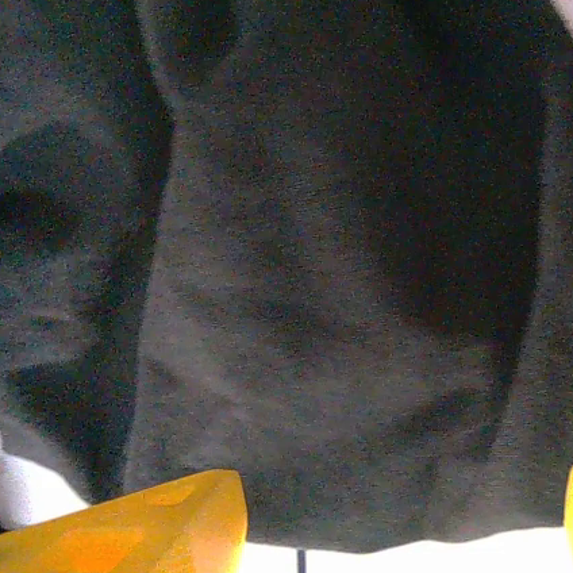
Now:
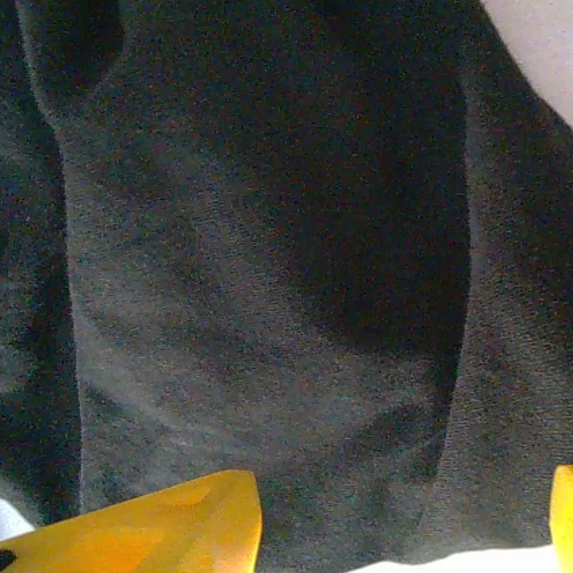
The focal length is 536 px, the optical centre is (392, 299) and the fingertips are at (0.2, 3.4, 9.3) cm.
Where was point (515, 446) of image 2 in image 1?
out of view
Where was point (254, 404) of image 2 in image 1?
[319, 381]
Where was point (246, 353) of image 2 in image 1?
[319, 330]
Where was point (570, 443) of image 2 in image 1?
out of view
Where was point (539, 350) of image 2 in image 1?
out of view
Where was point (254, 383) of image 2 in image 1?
[323, 360]
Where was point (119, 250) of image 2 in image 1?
[216, 225]
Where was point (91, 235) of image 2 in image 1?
[192, 210]
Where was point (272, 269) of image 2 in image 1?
[358, 252]
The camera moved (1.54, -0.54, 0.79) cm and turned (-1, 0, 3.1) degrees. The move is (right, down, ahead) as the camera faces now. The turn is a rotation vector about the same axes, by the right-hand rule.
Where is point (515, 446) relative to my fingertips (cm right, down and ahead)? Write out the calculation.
Match in image 1: out of view, so can't triangulate
Estimated depth: about 9.7 cm
Right of the camera = (x - centre x) * depth / focal length = (515 - 392) * 9.7 / 536 = 2.2 cm
Down from the camera = (y - centre y) * depth / focal length = (446 - 299) * 9.7 / 536 = 2.7 cm
From the fingertips = (right, down, depth) - fingertips = (2.2, 2.7, 9.7) - (0.2, 3.4, 9.3) = (2.0, -0.7, 0.4) cm
Between the fingers? maybe
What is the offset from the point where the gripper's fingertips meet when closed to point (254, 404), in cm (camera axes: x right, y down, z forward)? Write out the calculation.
Match in image 1: (319, 381)
Lens distortion: small
Without the rotation = (319, 381) rotated by (1, 0, -3.1) degrees = (323, 375)
Shift in x = 323 - 254 = 69 px
Pixels from centre = 323 - 392 = -69 px
Depth = (focal length * move right - pixels from centre * move ahead) / shift = (536 * 1.54 - (-69) * 0.79) / 69 = (825.44 - (-54.51)) / 69 = 879.95 / 69 = 12.8 cm
Right of the camera = (x - centre x) * depth / focal length = (254 - 392) * 12.8 / 536 = -3.3 cm
Down from the camera = (y - centre y) * depth / focal length = (404 - 299) * 12.8 / 536 = 2.5 cm
From the fingertips = (right, down, depth) - fingertips = (-3.3, 2.5, 12.8) - (0.2, 3.4, 9.3) = (-3.5, -0.9, 3.5) cm
Between the fingers? no
